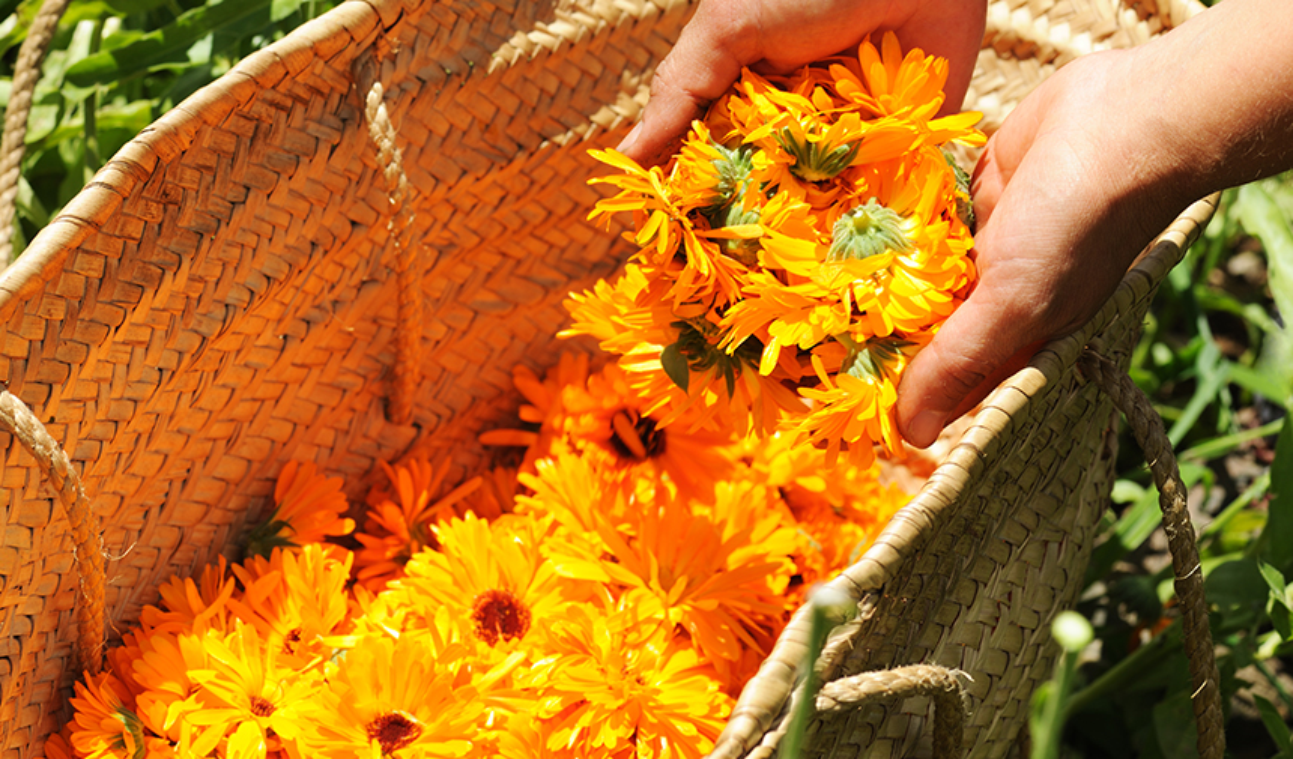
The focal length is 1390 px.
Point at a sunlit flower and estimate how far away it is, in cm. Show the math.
Location: (687, 571)
Edge pixels: (549, 541), (781, 601)
Size in the image = sqrt((781 - 549)^2 + (601 - 541)^2) = 240 px
True size: about 7.0 cm
Distance from the camera = focal length * true size / size in the image = 1390 * 7.0 / 240 = 40.5 cm
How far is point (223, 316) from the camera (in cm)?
40.0
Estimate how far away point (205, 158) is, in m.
0.38
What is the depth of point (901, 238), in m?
0.34
